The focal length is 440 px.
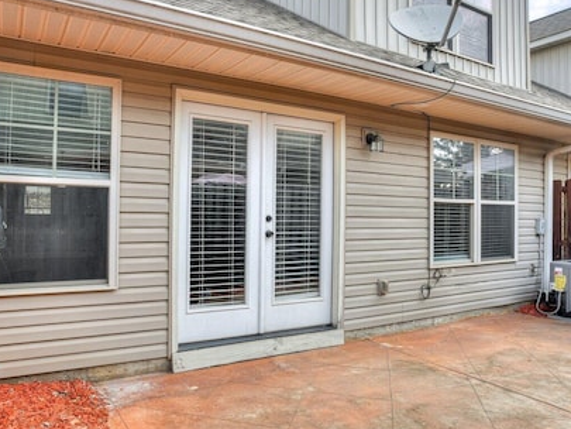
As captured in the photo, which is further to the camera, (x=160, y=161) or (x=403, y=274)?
(x=403, y=274)

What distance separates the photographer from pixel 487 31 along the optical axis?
20.0ft

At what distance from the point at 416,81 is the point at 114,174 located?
279 centimetres

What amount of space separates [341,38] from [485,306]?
3762 millimetres

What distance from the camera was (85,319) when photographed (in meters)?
3.05

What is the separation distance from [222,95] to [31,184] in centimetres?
164

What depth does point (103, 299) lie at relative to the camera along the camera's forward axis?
10.2ft

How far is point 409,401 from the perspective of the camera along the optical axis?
2965 mm

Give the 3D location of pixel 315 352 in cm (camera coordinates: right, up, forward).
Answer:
(26, -126, 403)

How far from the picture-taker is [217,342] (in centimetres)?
365

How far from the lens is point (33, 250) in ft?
9.56

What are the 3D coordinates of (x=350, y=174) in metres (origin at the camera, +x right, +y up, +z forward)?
(0.63, 0.40, 4.43)

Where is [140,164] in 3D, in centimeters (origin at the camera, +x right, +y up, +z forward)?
(-112, 38, 328)

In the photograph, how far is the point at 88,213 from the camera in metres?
3.10

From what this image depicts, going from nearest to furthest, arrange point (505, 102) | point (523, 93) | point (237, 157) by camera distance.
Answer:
1. point (237, 157)
2. point (505, 102)
3. point (523, 93)

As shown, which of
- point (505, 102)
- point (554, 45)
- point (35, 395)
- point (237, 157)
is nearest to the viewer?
point (35, 395)

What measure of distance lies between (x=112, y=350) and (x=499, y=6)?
6469 millimetres

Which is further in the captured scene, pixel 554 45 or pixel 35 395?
pixel 554 45

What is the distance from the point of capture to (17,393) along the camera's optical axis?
8.78ft

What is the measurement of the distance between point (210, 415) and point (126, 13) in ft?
8.30

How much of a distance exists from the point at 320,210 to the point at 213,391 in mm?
2007

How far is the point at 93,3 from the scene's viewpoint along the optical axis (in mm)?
2514

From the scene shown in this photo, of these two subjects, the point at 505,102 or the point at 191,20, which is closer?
the point at 191,20
